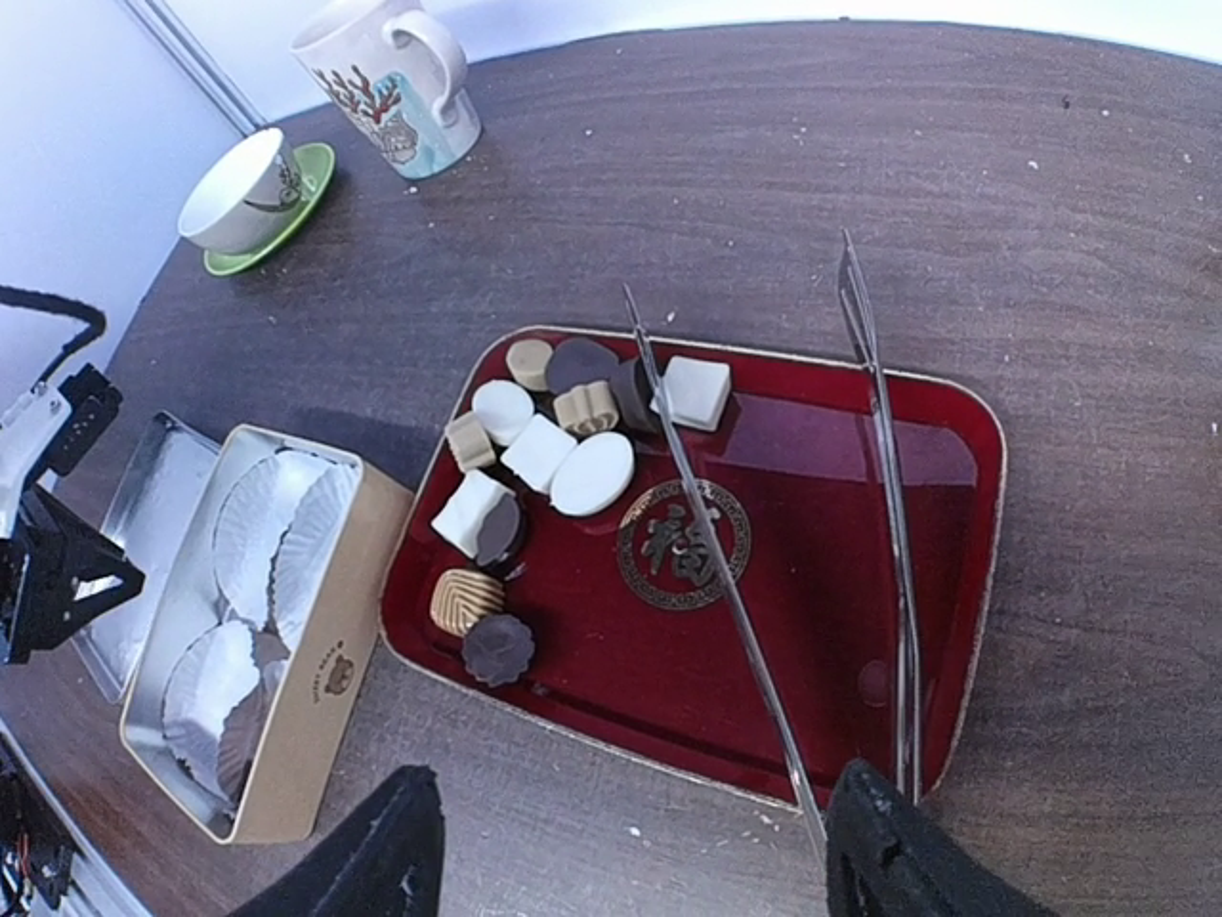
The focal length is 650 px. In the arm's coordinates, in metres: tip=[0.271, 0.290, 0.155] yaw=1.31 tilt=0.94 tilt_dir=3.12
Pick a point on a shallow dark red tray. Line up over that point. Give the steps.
Shallow dark red tray: at (631, 673)
Spot straight below the gripper: (748, 780)
Gap right in the picture: about -0.046 m
Gap up in the picture: about 0.044 m
Picture right, in the arm's axes = (cos(yaw), sin(yaw)) = (cos(1.31), sin(1.31)) = (0.258, 0.966)
Picture up, in the arm's axes = (-sin(yaw), cos(yaw)) = (-0.966, 0.258)
Move = gap right * picture right + gap up * picture up = -0.046 * (0.258, 0.966) + 0.044 * (-0.966, 0.258) = (-0.054, -0.033) m
Goal = tip + move = (0.271, 0.290) + (-0.054, -0.033) = (0.217, 0.257) m
Length of the move = sqrt((-0.054)^2 + (-0.033)^2) = 0.063 m
Lined up before the move (within 0.02 m)? 0.063 >= 0.02, so no
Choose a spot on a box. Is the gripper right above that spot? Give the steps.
Box: at (277, 810)
Spot straight below the gripper: (748, 780)
Gap right in the picture: about -0.201 m
Gap up in the picture: about -0.025 m
Picture right, in the arm's axes = (cos(yaw), sin(yaw)) = (cos(1.31), sin(1.31)) = (0.258, 0.966)
Picture up, in the arm's axes = (-sin(yaw), cos(yaw)) = (-0.966, 0.258)
Move = gap right * picture right + gap up * picture up = -0.201 * (0.258, 0.966) + (-0.025) * (-0.966, 0.258) = (-0.028, -0.201) m
Goal = tip + move = (0.271, 0.290) + (-0.028, -0.201) = (0.243, 0.089) m
Length of the move = sqrt((-0.028)^2 + (-0.201)^2) = 0.203 m
Lined up (within 0.02 m)? 0.203 >= 0.02, so no
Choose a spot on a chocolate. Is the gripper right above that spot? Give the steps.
Chocolate: at (499, 648)
Spot straight below the gripper: (748, 780)
Gap right in the picture: about -0.093 m
Gap up in the picture: about 0.053 m
Picture right, in the arm's axes = (cos(yaw), sin(yaw)) = (cos(1.31), sin(1.31)) = (0.258, 0.966)
Picture up, in the arm's axes = (-sin(yaw), cos(yaw)) = (-0.966, 0.258)
Move = gap right * picture right + gap up * picture up = -0.093 * (0.258, 0.966) + 0.053 * (-0.966, 0.258) = (-0.075, -0.076) m
Goal = tip + move = (0.271, 0.290) + (-0.075, -0.076) = (0.196, 0.214) m
Length of the move = sqrt((-0.075)^2 + (-0.076)^2) = 0.107 m
Lined up (within 0.02 m)? 0.107 >= 0.02, so no
